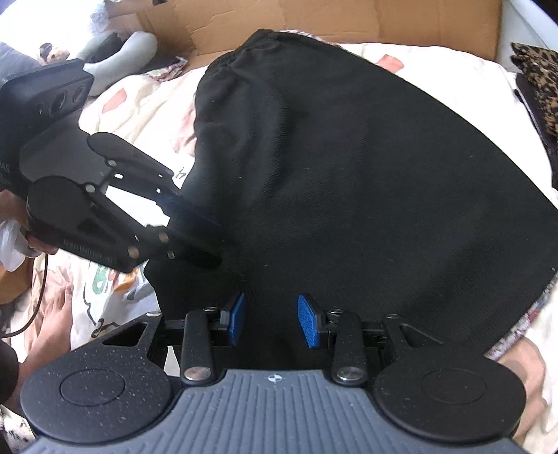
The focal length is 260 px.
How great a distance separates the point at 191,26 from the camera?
1.749ft

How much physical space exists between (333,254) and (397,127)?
166mm

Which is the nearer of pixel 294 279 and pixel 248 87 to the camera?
pixel 294 279

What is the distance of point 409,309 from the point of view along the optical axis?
0.556 ft

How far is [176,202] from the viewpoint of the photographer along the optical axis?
7.92 inches

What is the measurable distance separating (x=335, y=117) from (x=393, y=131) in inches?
2.79

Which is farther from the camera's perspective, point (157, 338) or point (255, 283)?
point (255, 283)

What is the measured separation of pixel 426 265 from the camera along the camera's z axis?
0.585 ft

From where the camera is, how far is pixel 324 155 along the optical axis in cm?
25.3

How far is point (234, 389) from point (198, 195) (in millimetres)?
241

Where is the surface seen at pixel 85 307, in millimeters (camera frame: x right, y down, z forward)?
(-261, 94, 272)

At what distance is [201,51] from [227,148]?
2.005 ft

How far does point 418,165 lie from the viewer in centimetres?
21.9

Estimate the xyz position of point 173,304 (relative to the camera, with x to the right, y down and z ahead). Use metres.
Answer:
(-0.094, 0.060, 0.217)

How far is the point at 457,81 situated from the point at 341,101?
198 millimetres

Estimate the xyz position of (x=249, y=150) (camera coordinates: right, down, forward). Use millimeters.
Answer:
(-31, -98, 279)

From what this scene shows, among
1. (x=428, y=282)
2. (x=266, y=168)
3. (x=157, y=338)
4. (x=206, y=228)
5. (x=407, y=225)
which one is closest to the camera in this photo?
(x=157, y=338)

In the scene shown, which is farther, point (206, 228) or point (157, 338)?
point (206, 228)

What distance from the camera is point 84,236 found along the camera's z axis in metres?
0.126

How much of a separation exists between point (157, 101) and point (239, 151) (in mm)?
325

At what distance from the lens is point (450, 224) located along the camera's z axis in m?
0.185

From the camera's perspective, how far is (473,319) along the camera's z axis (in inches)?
5.79

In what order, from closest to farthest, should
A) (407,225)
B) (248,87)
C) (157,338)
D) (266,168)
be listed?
(157,338)
(407,225)
(266,168)
(248,87)
